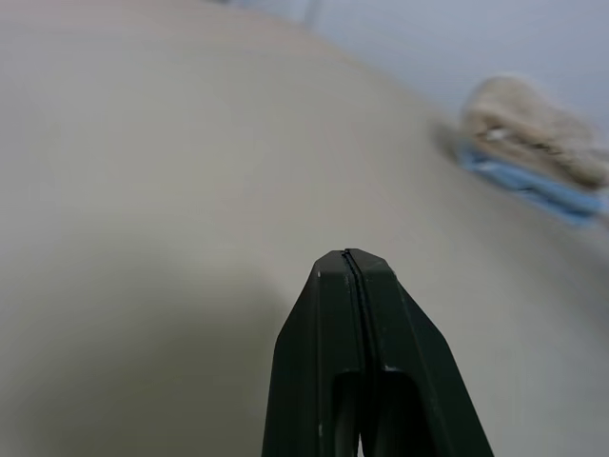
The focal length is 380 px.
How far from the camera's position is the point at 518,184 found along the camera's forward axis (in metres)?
0.44

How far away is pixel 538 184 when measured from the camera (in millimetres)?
430

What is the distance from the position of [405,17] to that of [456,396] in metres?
0.94

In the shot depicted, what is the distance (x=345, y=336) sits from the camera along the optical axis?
0.06 metres

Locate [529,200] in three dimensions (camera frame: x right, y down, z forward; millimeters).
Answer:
(268, -36, 442)

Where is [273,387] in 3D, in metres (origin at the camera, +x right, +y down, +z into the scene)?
(-0.005, 0.026, 0.061)

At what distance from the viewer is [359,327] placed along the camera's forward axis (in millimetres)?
64

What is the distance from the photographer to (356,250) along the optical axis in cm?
8.9

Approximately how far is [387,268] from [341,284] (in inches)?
0.45

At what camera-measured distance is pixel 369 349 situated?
0.201 feet

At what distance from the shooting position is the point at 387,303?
0.225 feet

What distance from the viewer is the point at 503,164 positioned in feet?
1.41

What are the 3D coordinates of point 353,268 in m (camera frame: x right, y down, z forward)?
(0.010, 0.008, 0.079)

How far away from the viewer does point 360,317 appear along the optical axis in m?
0.07
